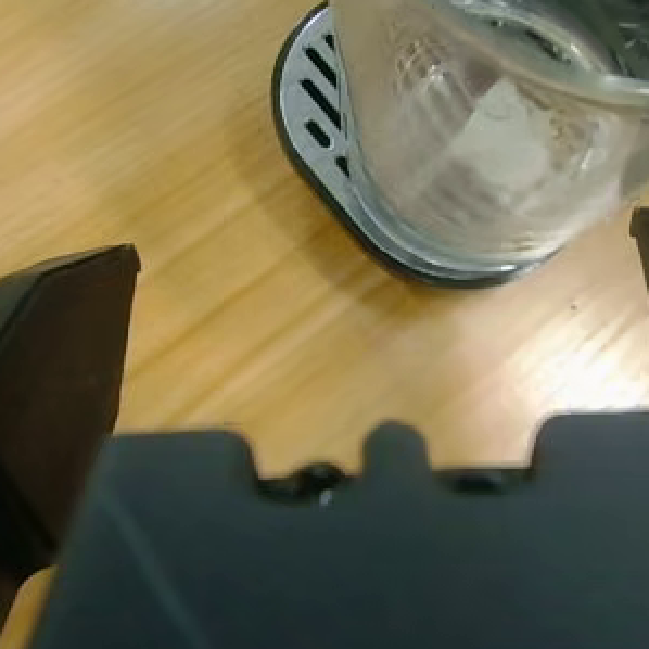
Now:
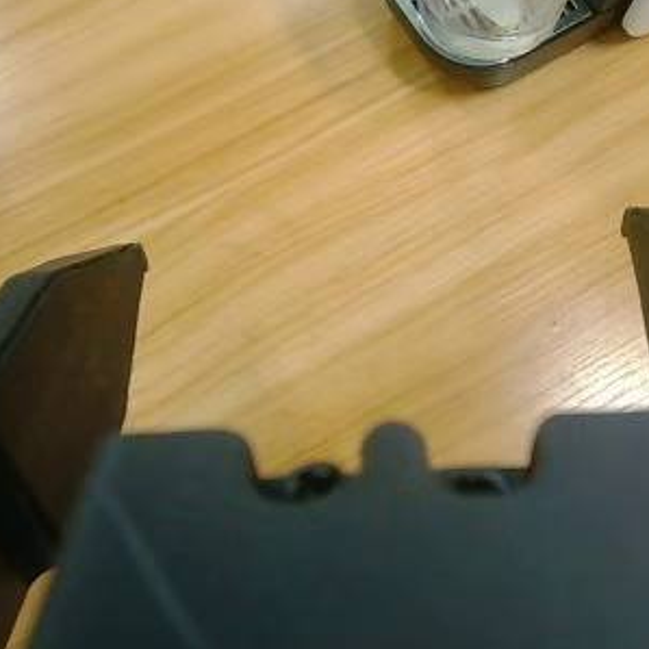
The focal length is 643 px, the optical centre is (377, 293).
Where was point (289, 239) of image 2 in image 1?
hidden
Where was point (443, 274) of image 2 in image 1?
out of view
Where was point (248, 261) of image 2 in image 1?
out of view
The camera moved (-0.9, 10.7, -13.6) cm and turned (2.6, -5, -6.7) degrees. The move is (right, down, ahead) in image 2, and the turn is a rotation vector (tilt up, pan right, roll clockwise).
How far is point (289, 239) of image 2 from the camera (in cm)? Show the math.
In image 1: hidden, so can't triangulate
Estimated depth ≈ 28.3 cm
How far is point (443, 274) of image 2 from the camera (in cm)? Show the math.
In image 1: out of view, so can't triangulate
Estimated depth ≈ 28.1 cm
